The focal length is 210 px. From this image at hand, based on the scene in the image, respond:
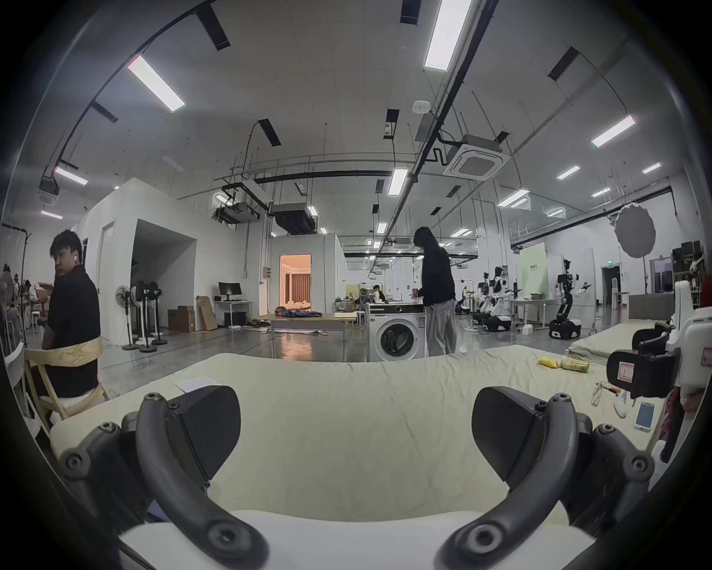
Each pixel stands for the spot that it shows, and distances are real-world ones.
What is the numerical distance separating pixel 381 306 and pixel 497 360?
1.30 m

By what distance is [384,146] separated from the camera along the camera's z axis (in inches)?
210.54

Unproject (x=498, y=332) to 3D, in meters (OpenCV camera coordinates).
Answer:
(3.362, 1.109, 4.172)

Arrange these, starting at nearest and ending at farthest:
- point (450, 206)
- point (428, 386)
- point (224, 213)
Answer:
1. point (428, 386)
2. point (224, 213)
3. point (450, 206)

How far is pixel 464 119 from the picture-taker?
3.79m

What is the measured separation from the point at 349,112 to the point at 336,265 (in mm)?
4797

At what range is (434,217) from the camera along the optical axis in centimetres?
936.6

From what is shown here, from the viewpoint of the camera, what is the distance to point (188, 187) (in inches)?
237.41

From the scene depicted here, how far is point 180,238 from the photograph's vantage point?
3.98 metres

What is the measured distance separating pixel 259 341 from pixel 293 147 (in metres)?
5.46

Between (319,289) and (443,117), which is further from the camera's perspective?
(319,289)

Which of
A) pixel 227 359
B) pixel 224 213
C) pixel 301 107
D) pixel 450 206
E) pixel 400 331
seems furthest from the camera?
pixel 450 206

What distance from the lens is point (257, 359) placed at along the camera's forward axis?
1.07 m

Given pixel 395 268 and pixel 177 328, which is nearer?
pixel 177 328

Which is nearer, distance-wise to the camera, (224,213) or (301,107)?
(301,107)

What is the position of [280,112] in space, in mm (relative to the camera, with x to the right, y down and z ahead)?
(-1841, -4218, 3754)

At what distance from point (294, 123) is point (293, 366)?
19.015 ft

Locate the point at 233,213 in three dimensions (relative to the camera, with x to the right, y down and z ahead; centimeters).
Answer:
(-365.0, -214.5, 531.7)

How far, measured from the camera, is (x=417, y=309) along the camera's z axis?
2.10 meters

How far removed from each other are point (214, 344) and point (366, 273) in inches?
240.54

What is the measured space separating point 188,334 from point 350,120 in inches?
257.64

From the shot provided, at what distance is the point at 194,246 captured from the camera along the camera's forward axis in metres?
4.28

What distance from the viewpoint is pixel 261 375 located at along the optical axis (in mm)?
826
